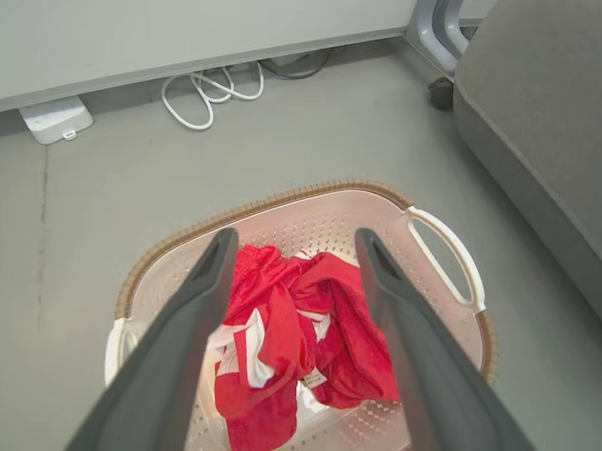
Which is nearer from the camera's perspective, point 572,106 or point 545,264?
point 572,106

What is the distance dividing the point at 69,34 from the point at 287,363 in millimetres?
509

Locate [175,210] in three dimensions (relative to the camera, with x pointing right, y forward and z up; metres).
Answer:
(-0.187, 0.460, 0.023)

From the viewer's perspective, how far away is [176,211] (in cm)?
45.9

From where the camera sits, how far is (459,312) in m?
0.282

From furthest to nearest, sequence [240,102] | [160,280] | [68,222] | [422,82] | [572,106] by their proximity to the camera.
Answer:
[422,82] > [240,102] > [68,222] > [572,106] > [160,280]

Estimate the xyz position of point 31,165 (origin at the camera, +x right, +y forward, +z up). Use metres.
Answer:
(-0.430, 0.475, 0.096)

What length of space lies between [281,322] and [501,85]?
42.4 centimetres

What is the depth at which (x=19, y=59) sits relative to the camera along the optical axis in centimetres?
40.1

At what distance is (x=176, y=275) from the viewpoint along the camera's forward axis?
300mm

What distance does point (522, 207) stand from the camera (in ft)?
1.451

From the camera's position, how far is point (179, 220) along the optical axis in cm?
45.3

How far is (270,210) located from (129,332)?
158 millimetres

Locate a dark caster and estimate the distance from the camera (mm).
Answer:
(441, 93), 601 mm

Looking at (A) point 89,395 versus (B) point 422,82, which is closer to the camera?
(A) point 89,395

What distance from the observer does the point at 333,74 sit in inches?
25.44

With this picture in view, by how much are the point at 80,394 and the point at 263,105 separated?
51.8 cm

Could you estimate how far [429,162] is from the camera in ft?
1.804
